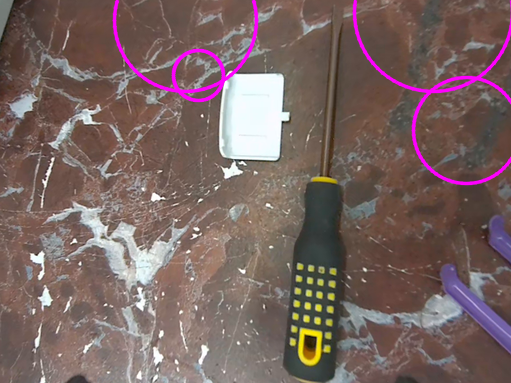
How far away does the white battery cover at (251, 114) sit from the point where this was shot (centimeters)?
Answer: 22.4
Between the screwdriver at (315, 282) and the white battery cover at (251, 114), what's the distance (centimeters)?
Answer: 9.6
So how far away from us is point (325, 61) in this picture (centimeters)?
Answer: 22.3
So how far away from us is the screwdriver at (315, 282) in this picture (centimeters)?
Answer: 18.9
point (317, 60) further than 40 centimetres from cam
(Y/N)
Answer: N
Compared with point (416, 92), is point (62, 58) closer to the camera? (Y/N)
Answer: N
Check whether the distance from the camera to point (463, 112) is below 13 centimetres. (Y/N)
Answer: N
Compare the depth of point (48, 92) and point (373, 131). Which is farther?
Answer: point (48, 92)
